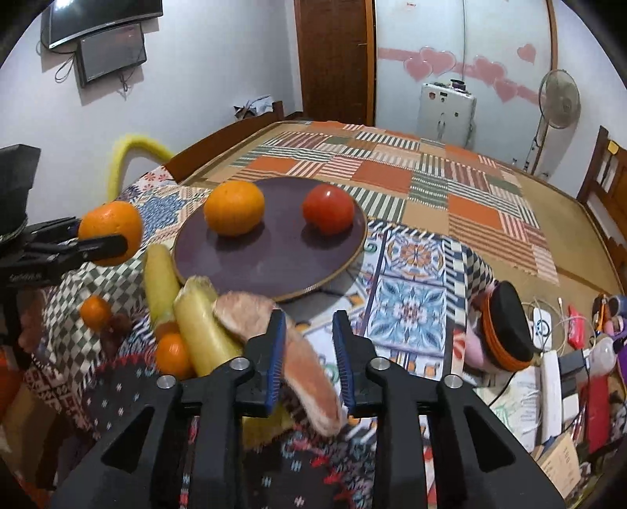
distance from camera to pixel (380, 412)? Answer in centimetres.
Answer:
Roughly 6.2cm from the viewpoint.
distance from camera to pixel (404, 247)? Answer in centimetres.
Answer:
Roughly 23.4cm from the viewpoint.
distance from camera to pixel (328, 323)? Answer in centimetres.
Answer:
Roughly 18.2cm from the viewpoint.
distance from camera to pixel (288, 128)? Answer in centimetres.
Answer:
Roughly 113.1cm from the viewpoint.
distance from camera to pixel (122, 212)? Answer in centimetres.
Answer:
Roughly 15.7cm from the viewpoint.
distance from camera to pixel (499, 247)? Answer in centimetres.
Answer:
Roughly 47.2cm from the viewpoint.
